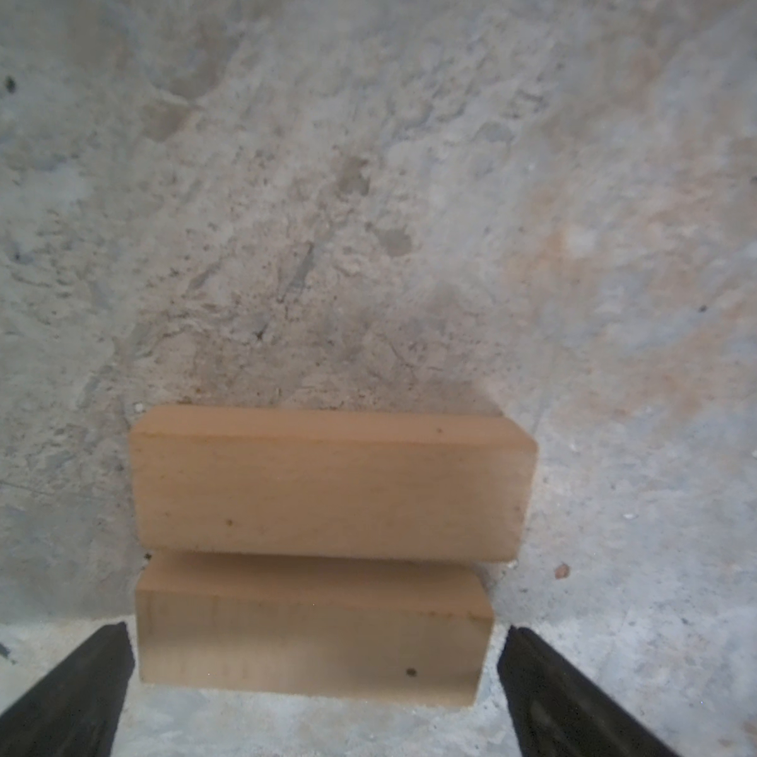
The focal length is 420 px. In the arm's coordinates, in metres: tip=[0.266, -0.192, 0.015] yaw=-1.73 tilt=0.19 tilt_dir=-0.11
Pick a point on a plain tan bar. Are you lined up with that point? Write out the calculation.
Plain tan bar: pixel (313, 629)
Where the gripper would land: (312, 649)
Error right in the picture ≈ 0.001 m
Error up in the picture ≈ 0.008 m
Picture right, in the arm's axes = (cos(yaw), sin(yaw)) = (cos(-1.73), sin(-1.73)) = (-0.159, -0.987)
Picture up, in the arm's axes = (-sin(yaw), cos(yaw)) = (0.987, -0.159)
Move = error right × picture right + error up × picture up = 0.001 × (-0.159, -0.987) + 0.008 × (0.987, -0.159) = (0.008, -0.002) m
New position = tip + move = (0.266, -0.192) + (0.008, -0.002) = (0.274, -0.194) m
Distance to move = √(0.008² + (-0.002)²) = 0.008 m
Lined up (within 0.02 m)? 0.008 < 0.02, so yes
